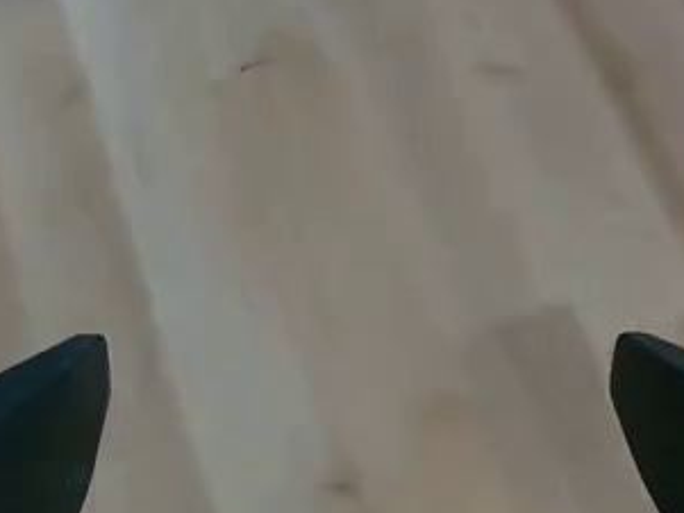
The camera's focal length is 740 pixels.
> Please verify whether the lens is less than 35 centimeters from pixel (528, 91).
Yes
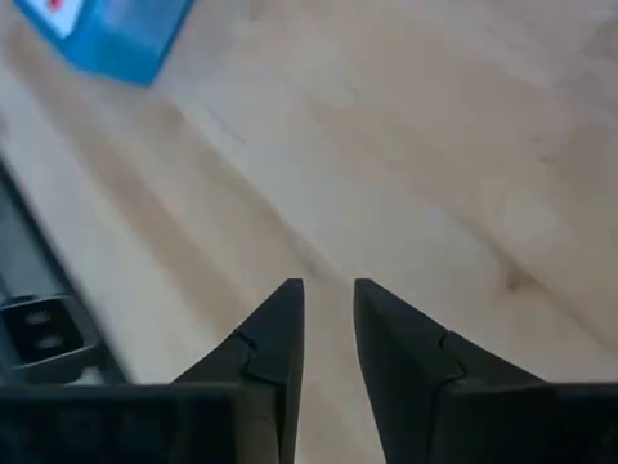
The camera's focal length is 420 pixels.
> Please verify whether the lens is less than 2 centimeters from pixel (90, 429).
No
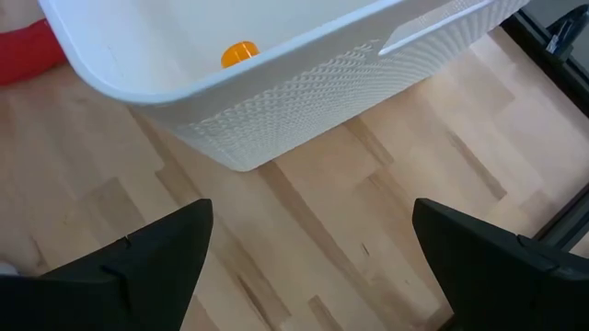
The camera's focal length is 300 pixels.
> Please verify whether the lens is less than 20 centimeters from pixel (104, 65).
Yes
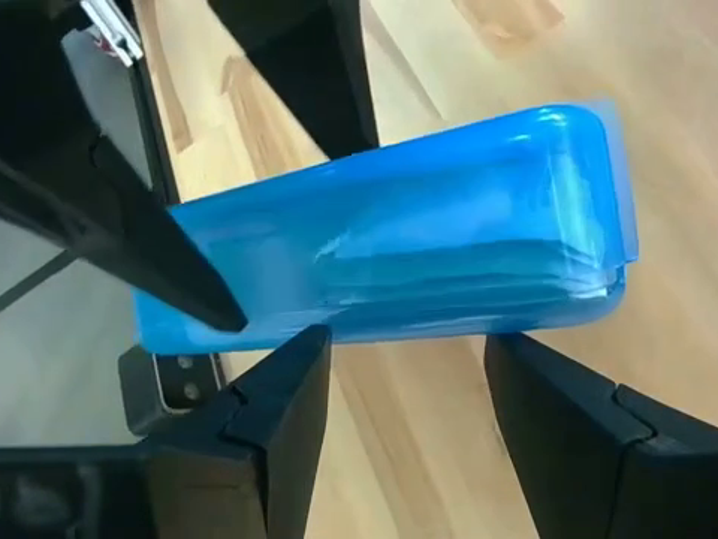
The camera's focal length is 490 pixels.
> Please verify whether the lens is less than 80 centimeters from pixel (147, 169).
Yes
